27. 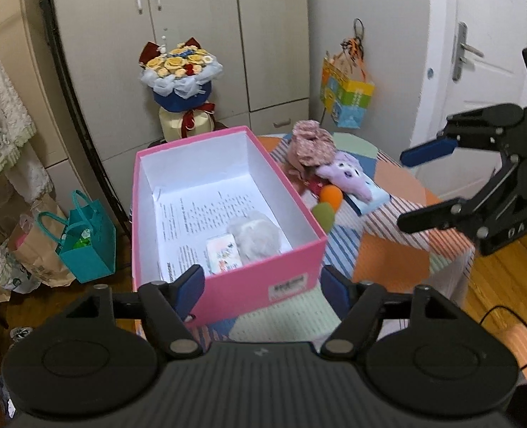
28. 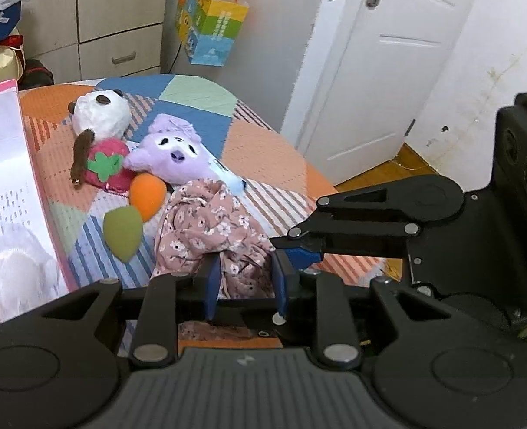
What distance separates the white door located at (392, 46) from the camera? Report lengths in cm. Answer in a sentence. From where the picture was taken, the white door located at (392, 46) is about 86.5 cm away.
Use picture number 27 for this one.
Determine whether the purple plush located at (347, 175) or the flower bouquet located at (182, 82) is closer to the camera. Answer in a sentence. Comparing the purple plush located at (347, 175) and the flower bouquet located at (182, 82), the smaller distance from the camera belongs to the purple plush.
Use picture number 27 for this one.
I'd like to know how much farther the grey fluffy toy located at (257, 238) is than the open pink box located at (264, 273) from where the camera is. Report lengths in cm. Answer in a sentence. The grey fluffy toy located at (257, 238) sits deeper in the scene than the open pink box located at (264, 273), by 9.1 cm.
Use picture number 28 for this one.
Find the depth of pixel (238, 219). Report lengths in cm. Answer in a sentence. The camera depth at pixel (238, 219) is 15.3 cm.
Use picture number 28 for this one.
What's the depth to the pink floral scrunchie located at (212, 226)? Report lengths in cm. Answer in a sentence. The pink floral scrunchie located at (212, 226) lies at roughly 14.7 cm from the camera.
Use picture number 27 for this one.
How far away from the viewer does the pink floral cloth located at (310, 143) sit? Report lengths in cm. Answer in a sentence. The pink floral cloth located at (310, 143) has a depth from the camera of 42.2 cm.
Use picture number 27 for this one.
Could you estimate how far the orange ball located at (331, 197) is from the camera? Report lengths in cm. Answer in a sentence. The camera is separated from the orange ball located at (331, 197) by 43.5 cm.
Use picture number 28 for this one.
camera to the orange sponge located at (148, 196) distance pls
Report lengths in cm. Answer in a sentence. Along the camera's viewing axis, the orange sponge located at (148, 196) is 31.4 cm out.
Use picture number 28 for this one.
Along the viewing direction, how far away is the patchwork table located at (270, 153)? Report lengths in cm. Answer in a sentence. The estimated depth of the patchwork table located at (270, 153) from the camera is 45.3 cm.
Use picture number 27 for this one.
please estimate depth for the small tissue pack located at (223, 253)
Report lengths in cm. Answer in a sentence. The range from the camera to the small tissue pack located at (223, 253) is 36.3 cm.
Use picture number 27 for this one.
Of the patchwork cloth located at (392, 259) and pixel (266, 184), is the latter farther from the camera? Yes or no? yes
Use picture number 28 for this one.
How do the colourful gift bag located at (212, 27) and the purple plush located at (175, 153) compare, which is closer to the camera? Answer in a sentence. Of the colourful gift bag located at (212, 27) and the purple plush located at (175, 153), the camera is closer to the purple plush.
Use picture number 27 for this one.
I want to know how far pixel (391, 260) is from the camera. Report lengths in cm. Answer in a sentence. The camera is separated from pixel (391, 260) by 36.9 cm.
